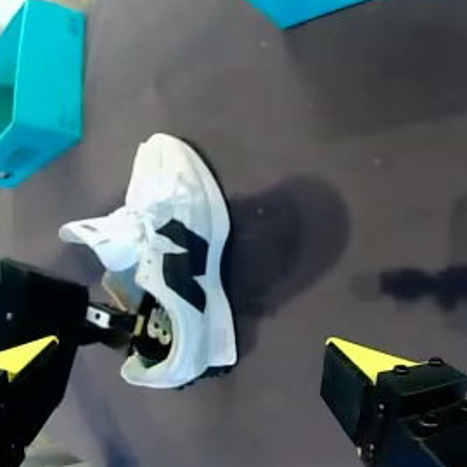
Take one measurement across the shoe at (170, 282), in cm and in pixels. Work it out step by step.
Actual size: about 22.5 cm
Opposite edges: (128, 185), (208, 368)
Size in pixels = sqrt((208 - 128)^2 + (368 - 185)^2) = 200 px
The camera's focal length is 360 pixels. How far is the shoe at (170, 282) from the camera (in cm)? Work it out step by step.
Depth = focal length * actual size / size in pixels = 360 * 22.5 / 200 = 40.5 cm
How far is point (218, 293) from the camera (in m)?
0.395
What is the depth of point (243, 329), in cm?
38.8
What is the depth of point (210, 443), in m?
0.407
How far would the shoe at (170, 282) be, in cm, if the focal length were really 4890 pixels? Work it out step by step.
Depth = focal length * actual size / size in pixels = 4890 * 22.5 / 200 = 550.1 cm
